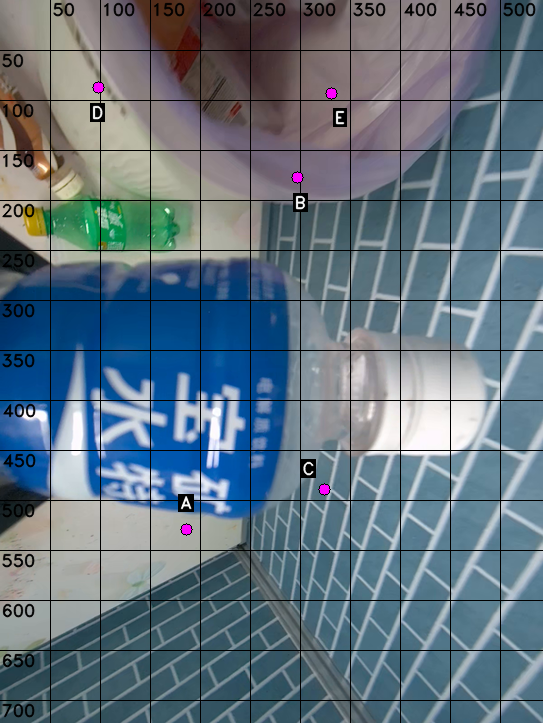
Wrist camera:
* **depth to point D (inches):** 7.3
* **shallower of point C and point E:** point E
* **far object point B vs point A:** point A
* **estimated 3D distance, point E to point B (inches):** 8.3
